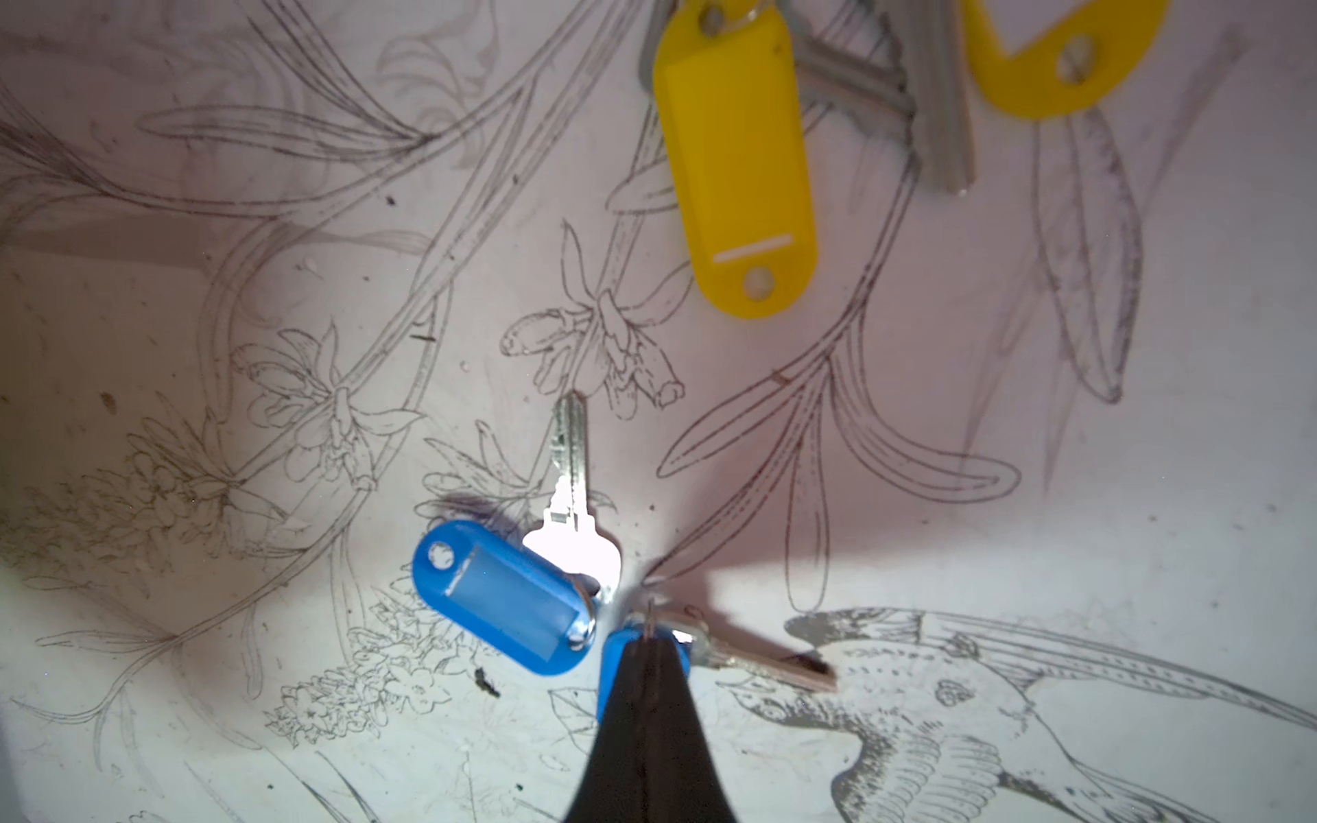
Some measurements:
the blue tag at (x=487, y=584) width, estimated: 23 millimetres.
est. length of the blue tag at (x=487, y=584): 49 millimetres.
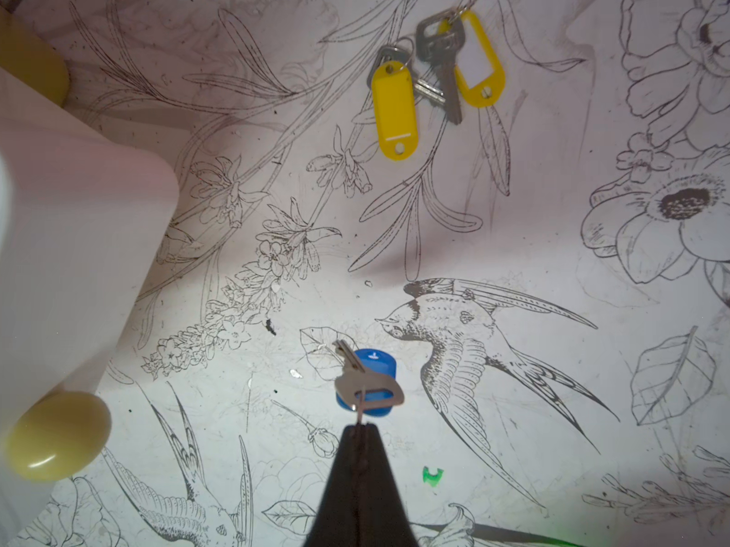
the yellow-tagged key at (x=392, y=78) width, estimated: 22 millimetres.
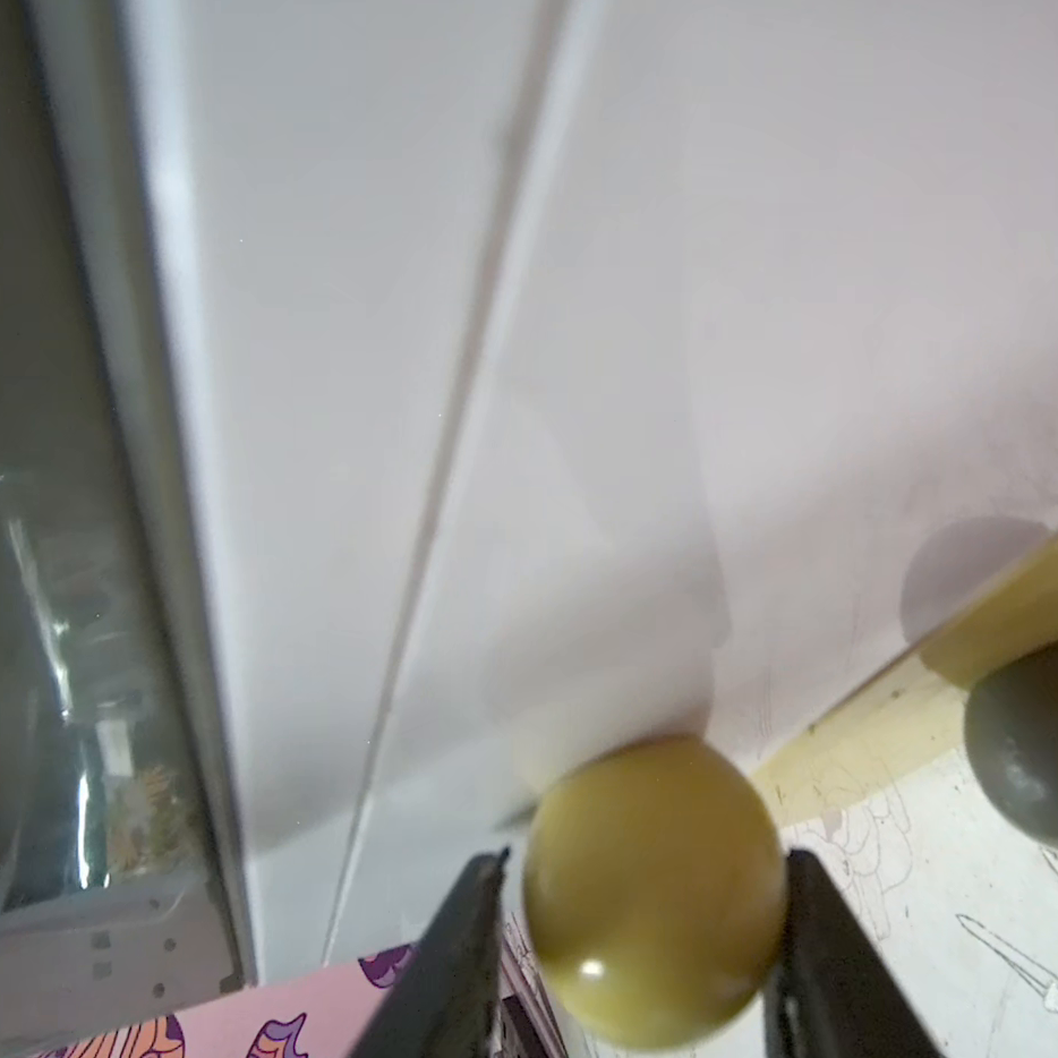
the pale round knob at (x=651, y=879) width, estimated: 30 millimetres.
